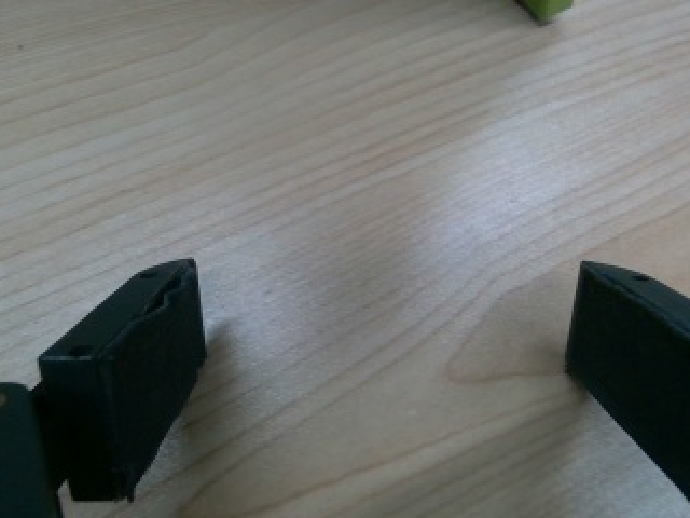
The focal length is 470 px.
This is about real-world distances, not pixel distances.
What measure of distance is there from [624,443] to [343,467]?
56 mm

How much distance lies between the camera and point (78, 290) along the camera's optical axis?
10.8 centimetres

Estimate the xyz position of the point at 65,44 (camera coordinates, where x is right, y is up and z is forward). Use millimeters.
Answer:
(-90, 69, 149)

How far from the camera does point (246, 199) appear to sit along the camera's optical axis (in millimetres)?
120

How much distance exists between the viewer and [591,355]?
8.3cm

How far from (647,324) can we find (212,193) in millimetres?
99

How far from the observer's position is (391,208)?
0.393 feet

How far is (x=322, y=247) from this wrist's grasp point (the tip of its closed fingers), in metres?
0.017

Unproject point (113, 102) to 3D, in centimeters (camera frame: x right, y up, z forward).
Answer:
(-6.8, 4.6, 13.6)

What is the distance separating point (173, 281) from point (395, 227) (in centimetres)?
5.7

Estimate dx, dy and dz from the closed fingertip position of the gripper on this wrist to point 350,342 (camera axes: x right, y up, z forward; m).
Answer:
(-0.007, -0.010, -0.011)

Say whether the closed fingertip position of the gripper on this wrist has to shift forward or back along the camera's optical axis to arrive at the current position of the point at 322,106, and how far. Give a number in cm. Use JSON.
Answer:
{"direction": "forward", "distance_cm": 2.2}

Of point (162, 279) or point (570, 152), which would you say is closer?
point (162, 279)

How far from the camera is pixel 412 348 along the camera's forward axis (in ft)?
0.336

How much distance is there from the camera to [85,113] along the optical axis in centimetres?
13.4

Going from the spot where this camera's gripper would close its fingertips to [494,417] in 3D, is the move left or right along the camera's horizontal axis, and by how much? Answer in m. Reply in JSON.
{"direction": "right", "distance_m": 0.022}

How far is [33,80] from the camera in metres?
0.140

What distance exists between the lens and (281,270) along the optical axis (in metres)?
0.111

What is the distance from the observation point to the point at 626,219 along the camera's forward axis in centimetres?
11.9

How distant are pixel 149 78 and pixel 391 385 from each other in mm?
115

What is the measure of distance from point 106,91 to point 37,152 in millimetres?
27

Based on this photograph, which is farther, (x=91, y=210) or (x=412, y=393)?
(x=91, y=210)

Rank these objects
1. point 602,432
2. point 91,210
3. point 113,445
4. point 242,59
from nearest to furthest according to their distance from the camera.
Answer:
point 113,445
point 602,432
point 91,210
point 242,59

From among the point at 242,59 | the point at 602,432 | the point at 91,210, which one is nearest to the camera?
the point at 602,432

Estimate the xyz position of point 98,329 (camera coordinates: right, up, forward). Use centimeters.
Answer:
(-3.5, -1.0, 6.5)

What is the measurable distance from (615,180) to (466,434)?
3.14 inches

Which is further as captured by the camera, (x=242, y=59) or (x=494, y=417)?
(x=242, y=59)
